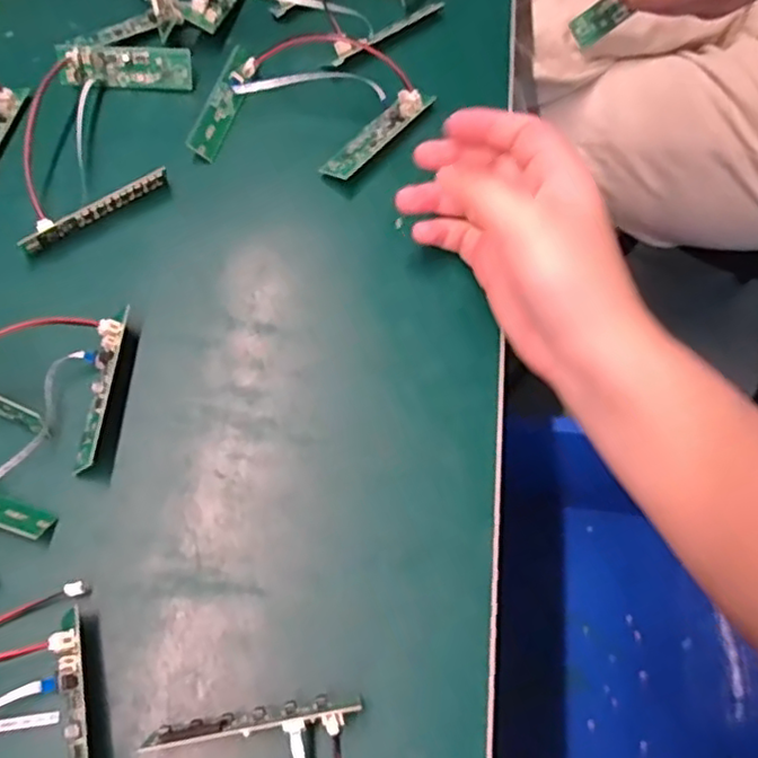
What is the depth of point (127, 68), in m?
0.41
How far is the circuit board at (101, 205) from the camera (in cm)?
37.8
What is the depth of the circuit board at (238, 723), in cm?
26.1
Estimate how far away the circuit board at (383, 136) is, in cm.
39.6
